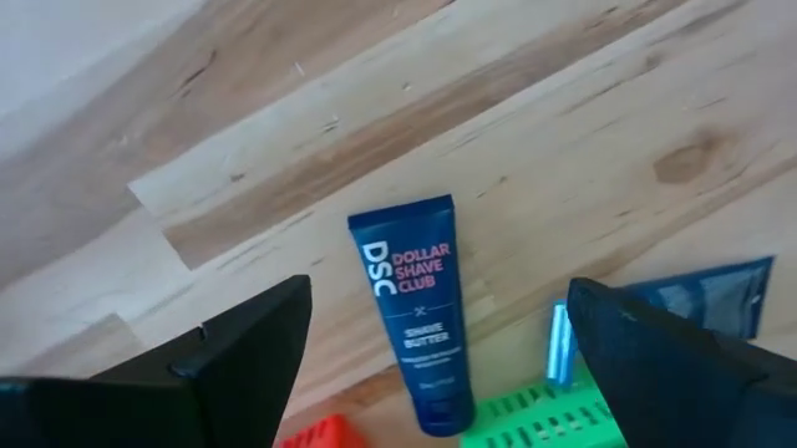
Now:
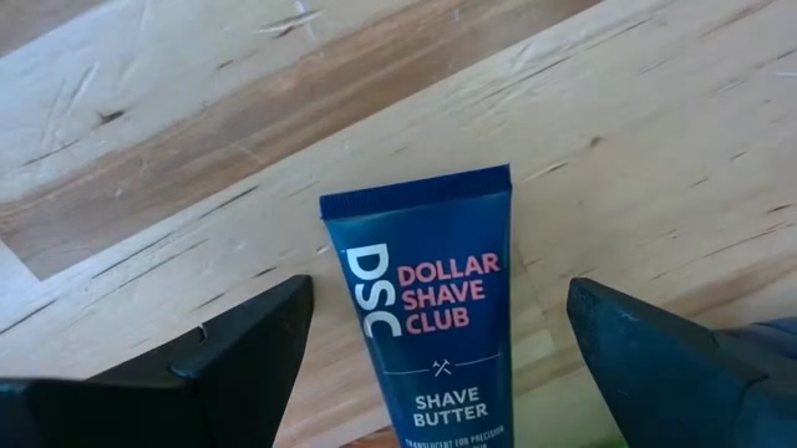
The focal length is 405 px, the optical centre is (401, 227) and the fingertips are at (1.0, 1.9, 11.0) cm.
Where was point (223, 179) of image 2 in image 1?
[295, 208]
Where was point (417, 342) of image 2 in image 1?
[406, 297]
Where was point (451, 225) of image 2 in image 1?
[421, 229]
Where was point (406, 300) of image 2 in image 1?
[398, 273]
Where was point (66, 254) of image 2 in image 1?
[207, 254]
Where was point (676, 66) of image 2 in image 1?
[544, 135]
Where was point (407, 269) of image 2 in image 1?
[398, 255]
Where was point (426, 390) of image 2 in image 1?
[411, 325]
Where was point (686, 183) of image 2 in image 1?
[562, 200]
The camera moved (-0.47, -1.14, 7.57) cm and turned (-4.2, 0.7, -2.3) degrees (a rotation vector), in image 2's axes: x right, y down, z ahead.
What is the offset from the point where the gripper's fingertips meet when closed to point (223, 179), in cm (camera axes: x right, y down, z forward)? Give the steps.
Match in image 1: (295, 208)
Lens distortion: small
Corrected for the turn = (295, 208) rotated by (4.2, -0.7, 2.3) degrees = (290, 174)
Disparity in x = 290 - 223 = 67 px
Pixels from centre = 290 - 401 = -111 px
Depth = (focal length × move right - pixels from centre × move ahead) / disparity = (405 × (-0.47) - (-111) × 7.57) / 67 = (-190.35 - (-840.27)) / 67 = 649.92 / 67 = 9.7 cm
Right of the camera = (x - centre x) × depth / focal length = (223 - 401) × 9.7 / 405 = -4.3 cm
Down from the camera = (y - centre y) × depth / focal length = (179 - 227) × 9.7 / 405 = -1.1 cm
Offset = (right, down, depth) - fingertips = (-4.3, -1.1, 9.7) - (1.0, 1.9, 11.0) = (-5.3, -3.0, -1.3) cm
Between the fingers? no
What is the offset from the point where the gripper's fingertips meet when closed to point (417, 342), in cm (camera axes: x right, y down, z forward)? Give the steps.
Match in image 1: (406, 297)
Lens distortion: small
Corrected for the turn = (406, 297) rotated by (4.2, -0.7, 2.3) degrees = (399, 267)
Disparity in y = 267 - 342 = -75 px
Pixels from centre = 267 - 227 = 40 px
Depth = (focal length × move down - pixels from centre × move ahead) / disparity = (405 × (-1.14) - 40 × 7.57) / (-75) = (-461.7 - 302.8) / (-75) = -764.5 / (-75) = 10.2 cm
Right of the camera = (x - centre x) × depth / focal length = (417 - 401) × 10.2 / 405 = 0.4 cm
Down from the camera = (y - centre y) × depth / focal length = (342 - 227) × 10.2 / 405 = 2.9 cm
Offset = (right, down, depth) - fingertips = (0.4, 2.9, 10.2) - (1.0, 1.9, 11.0) = (-0.6, 1.0, -0.8) cm
Between the fingers? yes
